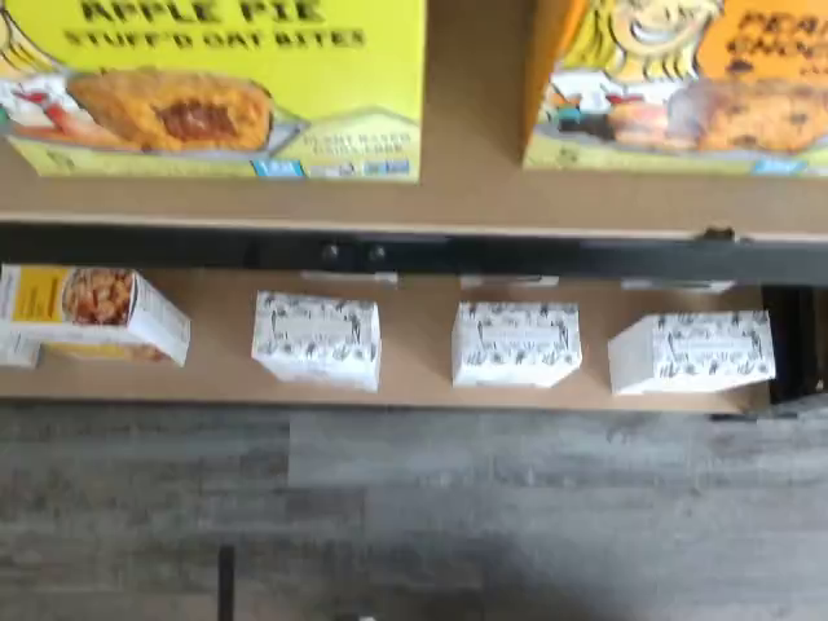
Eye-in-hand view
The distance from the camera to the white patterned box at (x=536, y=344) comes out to 0.780 m.
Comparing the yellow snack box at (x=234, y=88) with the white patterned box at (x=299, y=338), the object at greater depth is the white patterned box.
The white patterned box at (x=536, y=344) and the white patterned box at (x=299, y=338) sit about 0.237 m from each other.
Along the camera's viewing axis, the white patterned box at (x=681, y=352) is 0.776 m out.
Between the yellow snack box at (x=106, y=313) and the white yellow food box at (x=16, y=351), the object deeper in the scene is the white yellow food box.
